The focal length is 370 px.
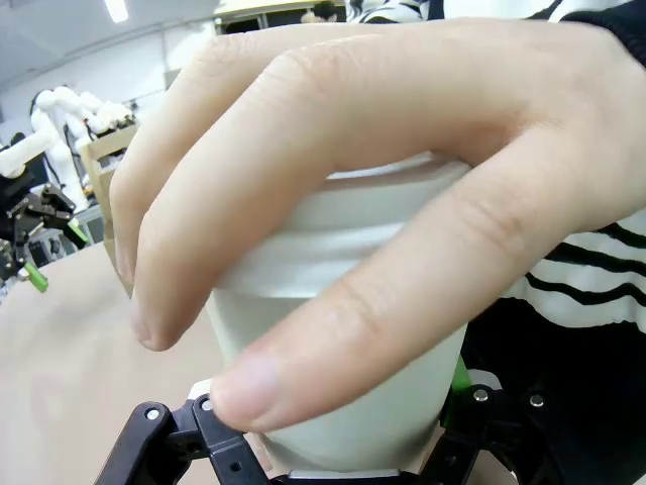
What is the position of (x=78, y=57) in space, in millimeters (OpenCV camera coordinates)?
(-4028, -3173, 4455)

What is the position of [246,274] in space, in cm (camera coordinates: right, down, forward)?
(-1.6, 0.5, 7.6)

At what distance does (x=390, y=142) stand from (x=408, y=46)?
0.021 metres

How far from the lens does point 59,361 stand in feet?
1.190

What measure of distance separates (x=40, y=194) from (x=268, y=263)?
47.8cm

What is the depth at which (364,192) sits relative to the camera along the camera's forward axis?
0.070 meters

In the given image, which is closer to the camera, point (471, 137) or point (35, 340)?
point (471, 137)

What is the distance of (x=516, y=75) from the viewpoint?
65 mm

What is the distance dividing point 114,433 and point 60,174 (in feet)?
6.511

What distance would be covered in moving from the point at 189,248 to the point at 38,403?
40.9 centimetres

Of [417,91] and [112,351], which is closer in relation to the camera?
[417,91]

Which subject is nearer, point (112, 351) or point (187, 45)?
point (112, 351)

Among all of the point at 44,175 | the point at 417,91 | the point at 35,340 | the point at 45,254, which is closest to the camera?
the point at 417,91

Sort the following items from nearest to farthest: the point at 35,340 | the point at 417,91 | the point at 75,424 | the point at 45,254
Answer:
1. the point at 417,91
2. the point at 75,424
3. the point at 35,340
4. the point at 45,254

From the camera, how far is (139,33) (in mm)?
4848

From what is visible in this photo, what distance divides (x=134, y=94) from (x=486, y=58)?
6.550 m

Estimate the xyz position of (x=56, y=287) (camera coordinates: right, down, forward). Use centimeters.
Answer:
(-50.9, 7.0, 56.7)

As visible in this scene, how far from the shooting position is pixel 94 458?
9.21 inches

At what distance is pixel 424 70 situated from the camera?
0.064m

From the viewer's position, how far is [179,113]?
8.0 centimetres

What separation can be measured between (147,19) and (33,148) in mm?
5958

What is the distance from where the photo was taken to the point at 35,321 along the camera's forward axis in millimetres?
462

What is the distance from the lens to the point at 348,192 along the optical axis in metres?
0.070
